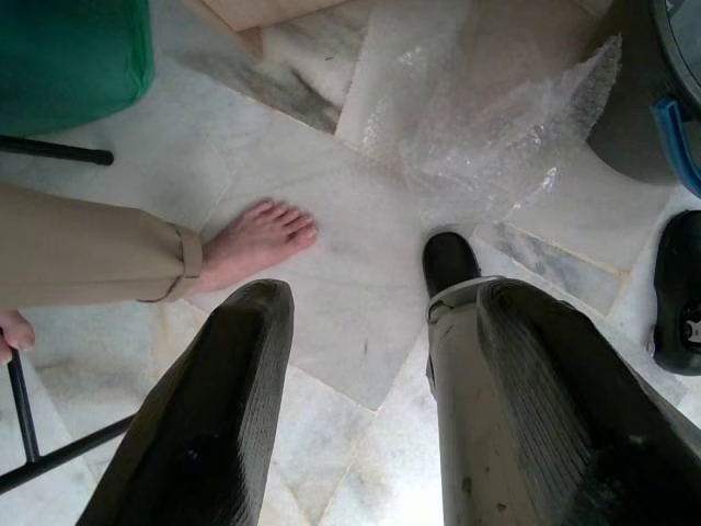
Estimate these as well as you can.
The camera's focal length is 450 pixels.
### Using depth, how far is point <328, 489> from point <424, 274>?
About 0.346m, straight-line.

### How much further from the lens than point <521, 115> is point <286, 198>?
The gap is 0.175m.

### Can you tell me which is farther away, point <122, 276> or point <424, 274>?
Point <424, 274>.

### camera to point <358, 369> distance pls
Approximately 0.625m.

### Need depth of point <328, 489> from the camera.
Depth: 0.647m.

### Point <122, 276> and point <286, 198>: distance?
Around 0.245m, point to point.

### From where this photo was taken, how far away is point <406, 179>?
About 0.589m from the camera.

